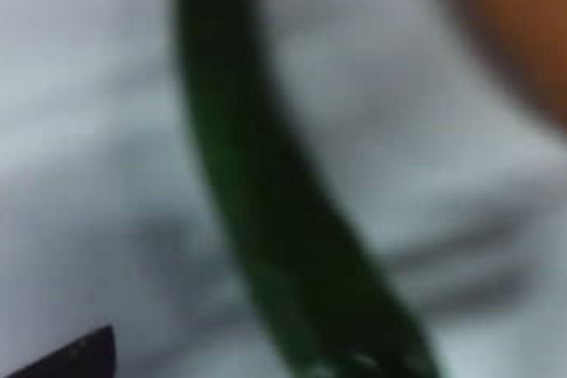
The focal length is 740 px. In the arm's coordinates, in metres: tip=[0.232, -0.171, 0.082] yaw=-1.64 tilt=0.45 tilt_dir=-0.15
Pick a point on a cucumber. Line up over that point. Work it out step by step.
Cucumber: at (300, 240)
Spot straight below the gripper: (363, 338)
Error right in the picture ≈ -0.013 m
Error up in the picture ≈ 0.020 m
Picture right, in the arm's axes = (cos(yaw), sin(yaw)) = (cos(-1.64), sin(-1.64)) = (-0.069, -0.998)
Picture up, in the arm's axes = (-sin(yaw), cos(yaw)) = (0.998, -0.069)
Move = error right · picture right + error up · picture up = -0.013 · (-0.069, -0.998) + 0.020 · (0.998, -0.069) = (0.021, 0.012) m
Goal = tip + move = (0.232, -0.171) + (0.021, 0.012) = (0.253, -0.159) m
Distance to move = √(0.021² + 0.012²) = 0.024 m
Lined up to begin with (within 0.02 m)? 0.024 ≥ 0.02, so no
